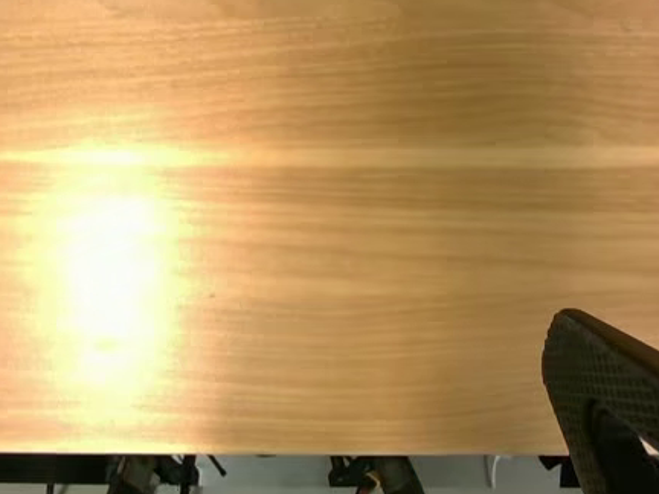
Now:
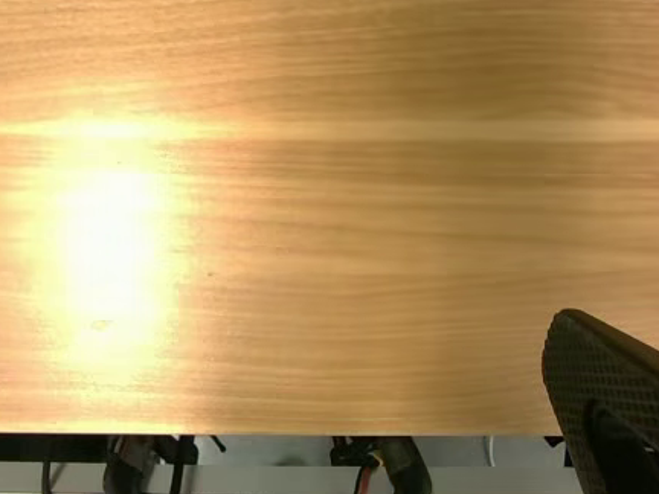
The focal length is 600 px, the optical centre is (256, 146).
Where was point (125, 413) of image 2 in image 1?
[128, 433]
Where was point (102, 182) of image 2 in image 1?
[109, 207]
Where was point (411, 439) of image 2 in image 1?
[407, 459]
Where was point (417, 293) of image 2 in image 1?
[410, 314]
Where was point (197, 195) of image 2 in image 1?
[199, 220]
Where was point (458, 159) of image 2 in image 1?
[448, 184]
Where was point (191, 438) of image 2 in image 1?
[192, 459]
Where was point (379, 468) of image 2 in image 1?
[376, 489]
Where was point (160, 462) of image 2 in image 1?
[163, 484]
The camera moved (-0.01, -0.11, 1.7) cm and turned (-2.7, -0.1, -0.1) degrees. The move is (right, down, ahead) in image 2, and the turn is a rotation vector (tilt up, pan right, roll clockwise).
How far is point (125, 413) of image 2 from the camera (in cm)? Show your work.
In image 1: (128, 433)
Lens distortion: small
With the camera's turn undone = (128, 433) rotated by (2.7, 0.1, 0.1) degrees = (131, 399)
Disparity in y = 399 - 413 = -14 px
Pixels from centre = 399 - 146 = 253 px
Depth = (focal length * move down - pixels from centre * move ahead) / disparity = (600 * (-0.11) - 253 * 1.7) / (-14) = (-66 - 430.1) / (-14) = -496.1 / (-14) = 35.4 cm
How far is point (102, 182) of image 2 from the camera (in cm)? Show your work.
In image 1: (109, 207)
Lens distortion: small
With the camera's turn undone = (109, 207) rotated by (2.7, 0.1, 0.1) degrees = (111, 178)
Disparity in x = 111 - 102 = 9 px, too small to triangulate
Estimated depth ≈ 33.5 cm
